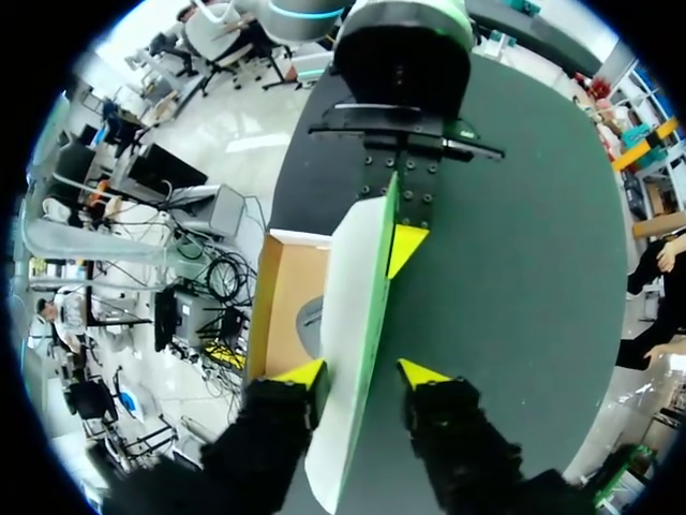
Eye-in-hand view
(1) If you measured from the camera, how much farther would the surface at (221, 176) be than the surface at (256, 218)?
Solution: About 182 millimeters.
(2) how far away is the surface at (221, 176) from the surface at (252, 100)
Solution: About 770 millimeters.
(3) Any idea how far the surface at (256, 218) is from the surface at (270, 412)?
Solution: About 1118 millimeters.
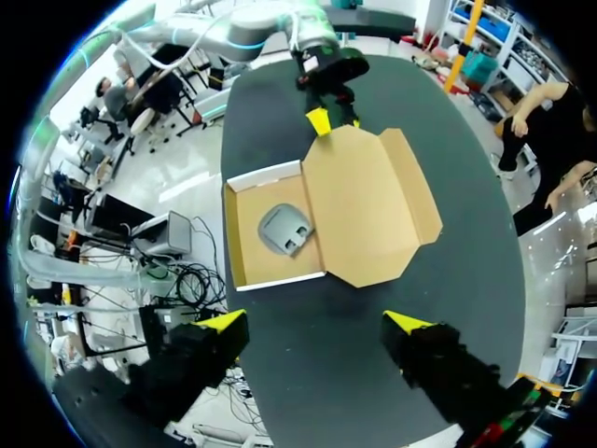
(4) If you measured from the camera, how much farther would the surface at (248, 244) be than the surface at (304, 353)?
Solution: About 46 millimeters.
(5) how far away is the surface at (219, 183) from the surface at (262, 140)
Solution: About 1011 millimeters.
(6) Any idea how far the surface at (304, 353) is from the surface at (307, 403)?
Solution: About 116 millimeters.
